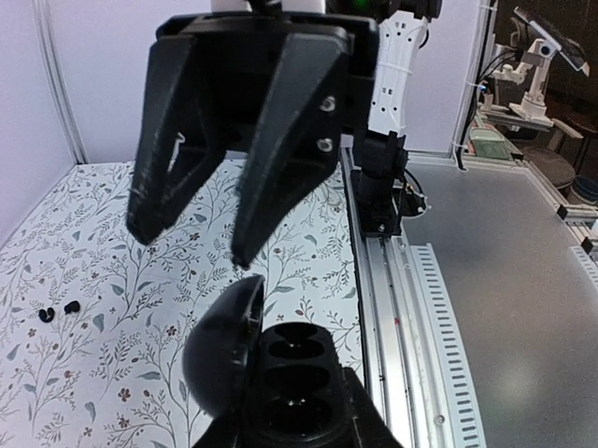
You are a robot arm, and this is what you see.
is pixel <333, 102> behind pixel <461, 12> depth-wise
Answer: No
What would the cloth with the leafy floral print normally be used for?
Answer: Covering a table
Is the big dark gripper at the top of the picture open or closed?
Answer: It is open, with a gap between its two fingers.
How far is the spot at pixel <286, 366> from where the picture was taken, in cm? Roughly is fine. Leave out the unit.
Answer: 8
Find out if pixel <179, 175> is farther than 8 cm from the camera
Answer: Yes
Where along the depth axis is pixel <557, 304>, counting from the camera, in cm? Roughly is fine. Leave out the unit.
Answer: 38
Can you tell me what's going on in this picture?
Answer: A dark robot gripper is seen over a table with a white floral cloth that has two small black items on it, with a grey surface to the right and another robot arm in the background.
